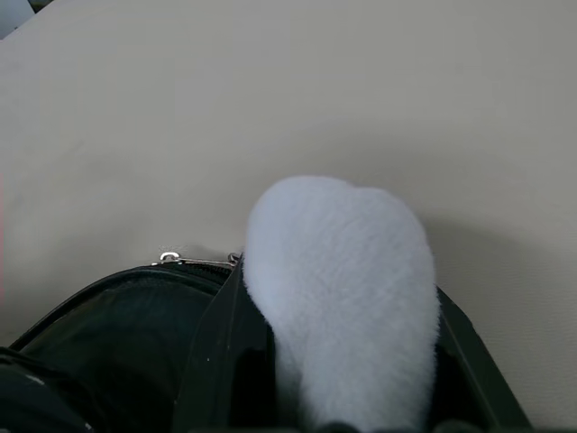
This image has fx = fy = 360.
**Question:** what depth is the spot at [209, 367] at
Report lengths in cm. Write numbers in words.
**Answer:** five centimetres

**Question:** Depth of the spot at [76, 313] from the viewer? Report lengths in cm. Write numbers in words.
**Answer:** eleven centimetres

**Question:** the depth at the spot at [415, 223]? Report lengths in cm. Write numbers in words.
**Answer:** seven centimetres

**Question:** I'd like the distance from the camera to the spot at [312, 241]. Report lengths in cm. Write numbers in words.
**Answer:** six centimetres

